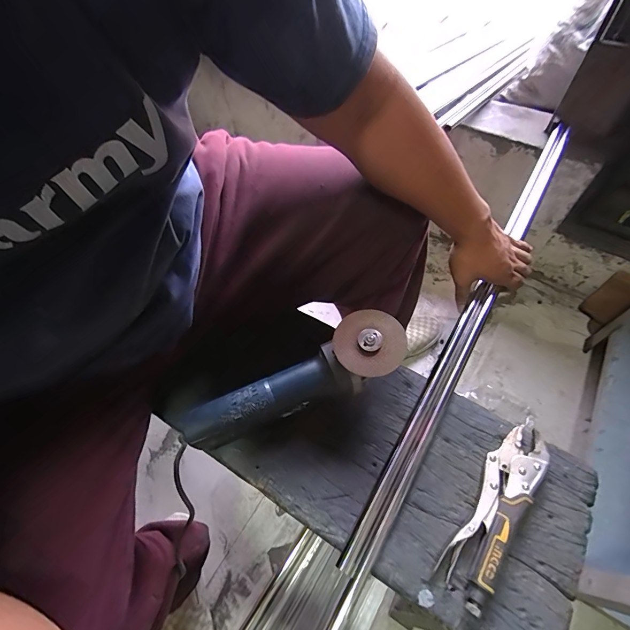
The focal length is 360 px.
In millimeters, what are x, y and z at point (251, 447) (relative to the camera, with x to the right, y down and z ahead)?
(-84, 175, 469)

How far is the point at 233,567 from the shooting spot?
73.5cm

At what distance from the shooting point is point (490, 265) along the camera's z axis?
520 millimetres

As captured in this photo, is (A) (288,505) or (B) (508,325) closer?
(A) (288,505)

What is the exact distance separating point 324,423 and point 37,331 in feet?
1.079

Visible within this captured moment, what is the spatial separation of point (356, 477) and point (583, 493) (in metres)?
0.270

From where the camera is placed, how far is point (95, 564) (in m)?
0.358

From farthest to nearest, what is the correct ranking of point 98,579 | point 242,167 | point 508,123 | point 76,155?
point 508,123 > point 242,167 > point 98,579 > point 76,155

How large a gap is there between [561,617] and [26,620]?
0.487 meters

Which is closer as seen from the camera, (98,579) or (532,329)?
(98,579)

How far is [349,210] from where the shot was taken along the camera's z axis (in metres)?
0.450

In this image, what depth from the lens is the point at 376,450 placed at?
0.464 m

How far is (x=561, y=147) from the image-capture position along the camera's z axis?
72.1 centimetres

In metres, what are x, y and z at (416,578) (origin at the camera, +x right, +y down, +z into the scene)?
(0.112, 0.291, 0.392)

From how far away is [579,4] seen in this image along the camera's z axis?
2.718ft

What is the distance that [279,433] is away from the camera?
47.2cm

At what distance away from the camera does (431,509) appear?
426mm

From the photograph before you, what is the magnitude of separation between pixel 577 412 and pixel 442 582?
65.2 centimetres

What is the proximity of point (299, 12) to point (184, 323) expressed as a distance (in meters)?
0.292

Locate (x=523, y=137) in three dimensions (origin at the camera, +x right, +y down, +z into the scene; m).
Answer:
(0.465, -0.394, 0.791)

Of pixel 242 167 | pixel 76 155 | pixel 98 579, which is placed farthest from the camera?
pixel 242 167

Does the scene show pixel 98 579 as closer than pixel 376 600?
Yes

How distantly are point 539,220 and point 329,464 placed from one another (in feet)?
2.673
